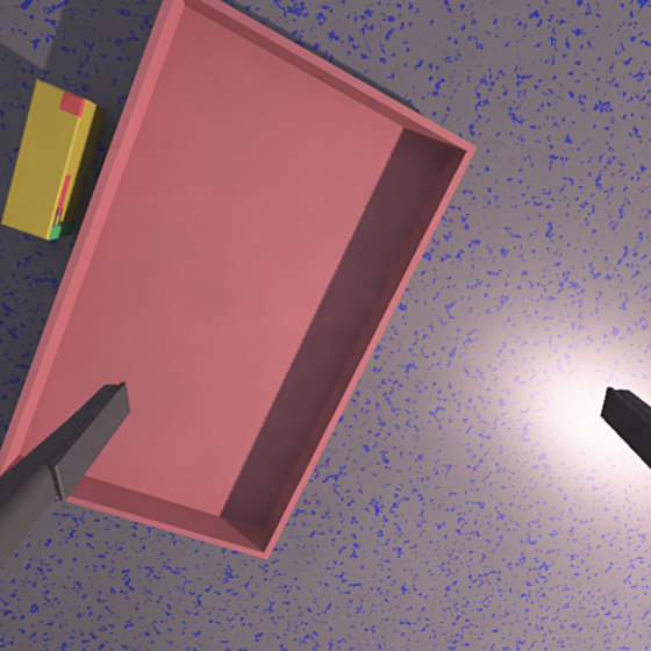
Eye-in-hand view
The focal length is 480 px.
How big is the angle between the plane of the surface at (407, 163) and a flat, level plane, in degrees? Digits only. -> 0
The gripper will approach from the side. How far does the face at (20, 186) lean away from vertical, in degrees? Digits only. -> 90
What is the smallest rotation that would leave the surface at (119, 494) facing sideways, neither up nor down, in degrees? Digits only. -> 0
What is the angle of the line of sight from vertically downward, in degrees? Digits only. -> 17
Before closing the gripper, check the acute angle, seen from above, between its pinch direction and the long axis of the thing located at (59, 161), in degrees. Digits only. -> 68
